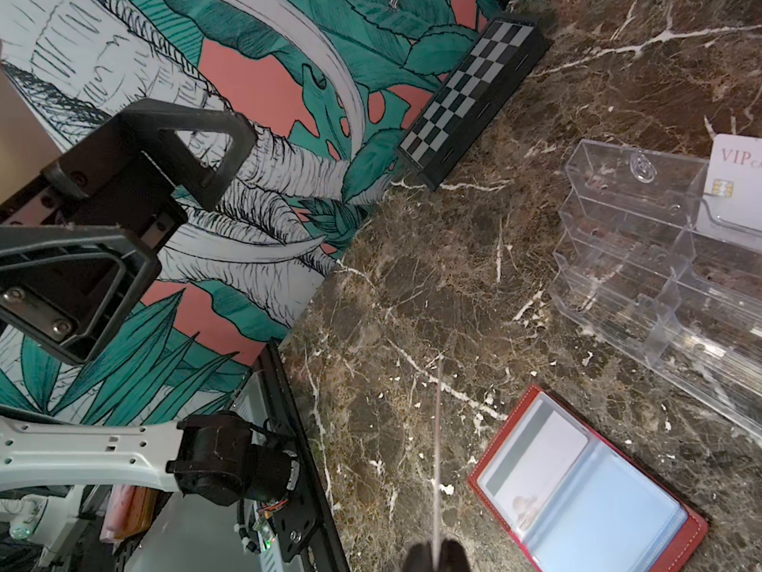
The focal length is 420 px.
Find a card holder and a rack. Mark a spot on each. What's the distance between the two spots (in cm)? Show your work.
Card holder: pixel (607, 535), depth ≈ 28.6 cm
Rack: pixel (748, 336), depth ≈ 28.3 cm
Offset across the image ≈ 15.9 cm
Depth offset = 28.6 - 28.3 = 0.3 cm
Total distance = sqrt(offset across the image^2 + depth offset^2) = sqrt(15.9^2 + 0.3^2) = 15.9 cm
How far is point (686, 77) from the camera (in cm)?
40.3
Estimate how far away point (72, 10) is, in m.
0.51
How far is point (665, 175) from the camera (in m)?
0.27
